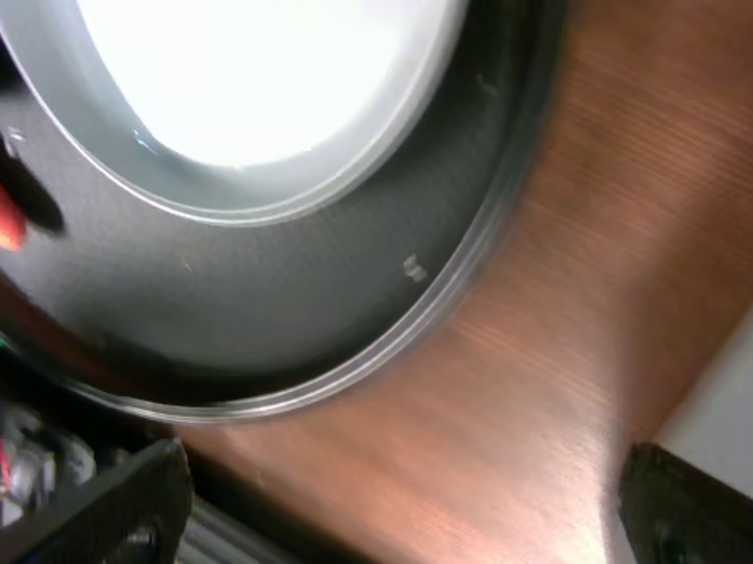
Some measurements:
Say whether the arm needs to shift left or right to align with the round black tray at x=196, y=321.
left

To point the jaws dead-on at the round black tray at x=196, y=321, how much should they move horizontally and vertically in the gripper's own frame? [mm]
left by 100, down by 47

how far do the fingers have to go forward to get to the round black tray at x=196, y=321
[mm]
139

